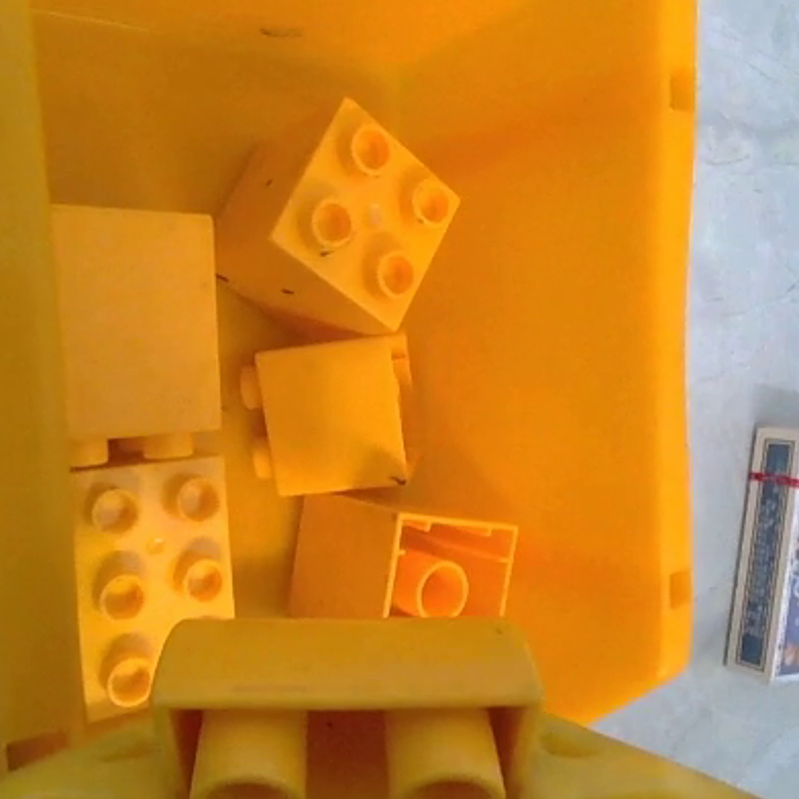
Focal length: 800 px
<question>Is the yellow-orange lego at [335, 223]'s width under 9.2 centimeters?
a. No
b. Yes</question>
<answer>b</answer>
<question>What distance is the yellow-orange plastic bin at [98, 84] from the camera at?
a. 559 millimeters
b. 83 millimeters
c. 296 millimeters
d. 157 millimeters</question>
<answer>d</answer>
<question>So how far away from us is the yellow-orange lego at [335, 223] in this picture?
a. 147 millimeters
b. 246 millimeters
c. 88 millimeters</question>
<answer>a</answer>
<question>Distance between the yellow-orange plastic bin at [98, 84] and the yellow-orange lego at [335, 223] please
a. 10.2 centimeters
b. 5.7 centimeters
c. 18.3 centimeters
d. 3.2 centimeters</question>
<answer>b</answer>
